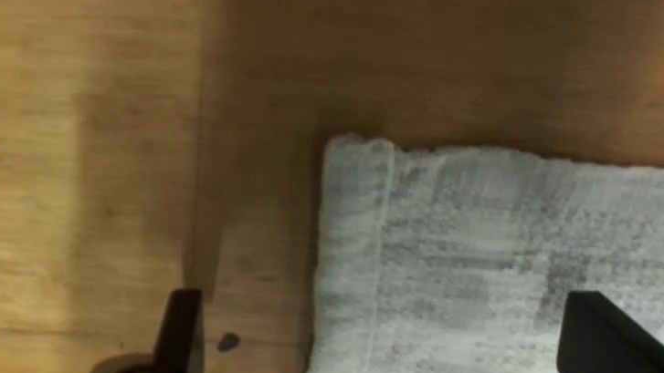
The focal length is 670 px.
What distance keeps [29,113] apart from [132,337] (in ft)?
0.211

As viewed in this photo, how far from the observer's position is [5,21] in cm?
14.1

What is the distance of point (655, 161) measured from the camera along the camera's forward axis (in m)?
0.173

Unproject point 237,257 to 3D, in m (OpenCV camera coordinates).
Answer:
(-0.024, 0.018, 0.168)

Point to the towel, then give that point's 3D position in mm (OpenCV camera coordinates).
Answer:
[494,244], at (41, 15, 175)

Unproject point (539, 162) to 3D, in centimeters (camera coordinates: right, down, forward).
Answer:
(4.9, -0.5, 16.8)

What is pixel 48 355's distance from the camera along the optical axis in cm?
17.1

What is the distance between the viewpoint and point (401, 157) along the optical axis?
163mm

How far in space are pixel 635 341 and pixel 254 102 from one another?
0.306ft

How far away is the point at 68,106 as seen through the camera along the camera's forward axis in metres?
0.149

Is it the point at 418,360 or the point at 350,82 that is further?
the point at 418,360

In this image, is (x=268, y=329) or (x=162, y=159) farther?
(x=268, y=329)

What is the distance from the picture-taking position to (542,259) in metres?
0.178

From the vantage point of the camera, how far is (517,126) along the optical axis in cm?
16.5

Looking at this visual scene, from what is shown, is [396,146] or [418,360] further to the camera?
[418,360]

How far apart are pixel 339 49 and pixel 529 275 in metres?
0.078

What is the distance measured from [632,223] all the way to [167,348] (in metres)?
0.121

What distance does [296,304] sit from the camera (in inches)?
6.89
